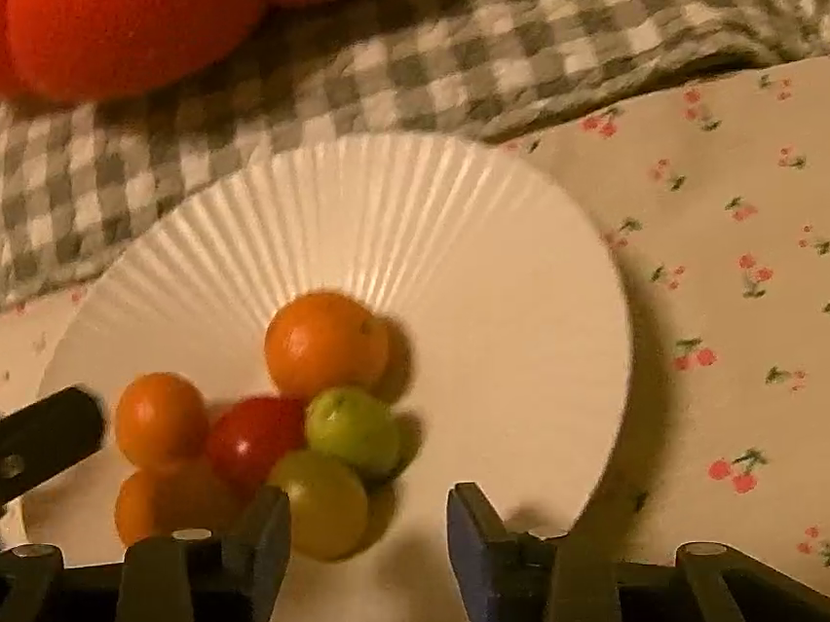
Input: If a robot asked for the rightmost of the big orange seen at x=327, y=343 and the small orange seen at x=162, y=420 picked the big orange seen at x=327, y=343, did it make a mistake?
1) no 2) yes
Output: 1)
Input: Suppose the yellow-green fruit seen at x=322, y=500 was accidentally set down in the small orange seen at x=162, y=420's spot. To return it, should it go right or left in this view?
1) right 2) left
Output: 1)
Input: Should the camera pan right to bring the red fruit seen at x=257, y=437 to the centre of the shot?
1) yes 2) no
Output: 2)
